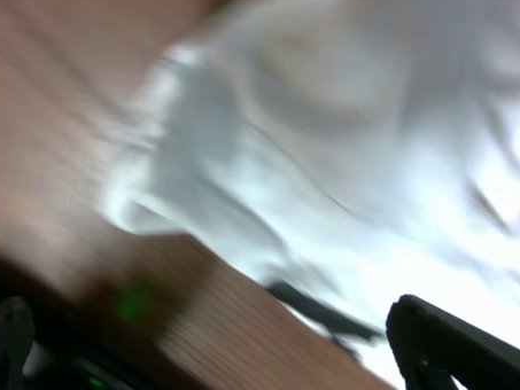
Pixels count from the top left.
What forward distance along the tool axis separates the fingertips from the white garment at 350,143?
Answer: 11.5cm
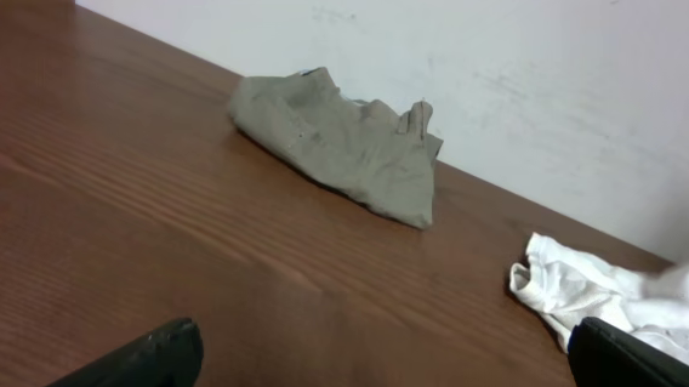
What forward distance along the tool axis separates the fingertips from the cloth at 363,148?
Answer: 37.1cm
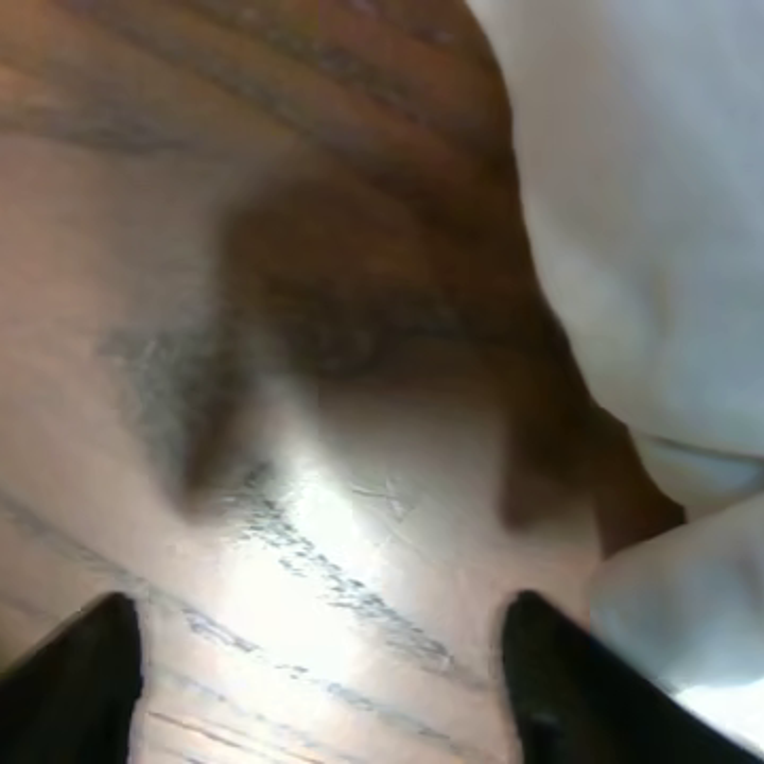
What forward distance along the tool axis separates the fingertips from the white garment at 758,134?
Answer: 2.1cm
